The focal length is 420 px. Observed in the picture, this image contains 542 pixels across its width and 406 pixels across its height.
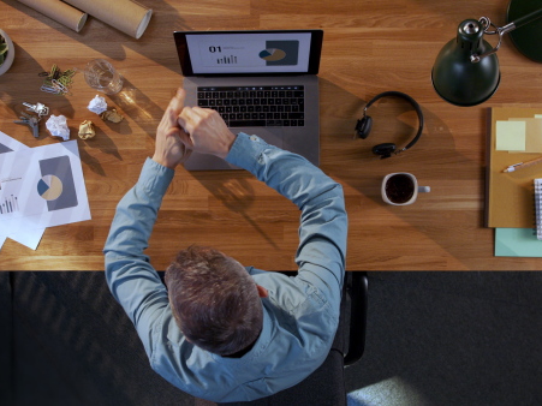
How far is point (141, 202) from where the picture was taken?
106 centimetres

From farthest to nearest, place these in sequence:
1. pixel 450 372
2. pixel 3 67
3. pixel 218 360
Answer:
pixel 450 372 → pixel 3 67 → pixel 218 360

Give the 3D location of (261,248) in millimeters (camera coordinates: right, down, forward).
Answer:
(-29, 134, 1262)

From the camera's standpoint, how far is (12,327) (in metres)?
1.98

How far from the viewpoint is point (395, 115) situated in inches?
49.1

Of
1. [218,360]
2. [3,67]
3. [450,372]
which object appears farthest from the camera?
[450,372]

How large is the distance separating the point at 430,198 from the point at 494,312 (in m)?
1.08

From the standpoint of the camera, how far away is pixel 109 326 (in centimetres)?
201

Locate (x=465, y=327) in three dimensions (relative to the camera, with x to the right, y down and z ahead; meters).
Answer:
(0.91, 0.58, 1.99)

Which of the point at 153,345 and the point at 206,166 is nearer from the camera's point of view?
the point at 153,345

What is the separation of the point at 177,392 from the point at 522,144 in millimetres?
1761

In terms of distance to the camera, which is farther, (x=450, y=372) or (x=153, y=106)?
(x=450, y=372)

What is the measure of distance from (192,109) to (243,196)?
1.02ft

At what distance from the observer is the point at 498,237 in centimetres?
125

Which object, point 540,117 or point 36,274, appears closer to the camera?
point 540,117

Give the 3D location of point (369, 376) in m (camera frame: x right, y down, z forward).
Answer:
(0.46, 0.81, 1.99)

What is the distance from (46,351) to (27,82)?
1357mm

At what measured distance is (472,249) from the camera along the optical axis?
126 cm

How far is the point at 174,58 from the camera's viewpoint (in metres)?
1.25

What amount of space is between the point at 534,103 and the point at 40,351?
7.32 feet

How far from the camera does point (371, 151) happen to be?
1242 mm

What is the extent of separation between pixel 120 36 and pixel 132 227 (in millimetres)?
602

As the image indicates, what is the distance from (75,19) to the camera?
1.21m
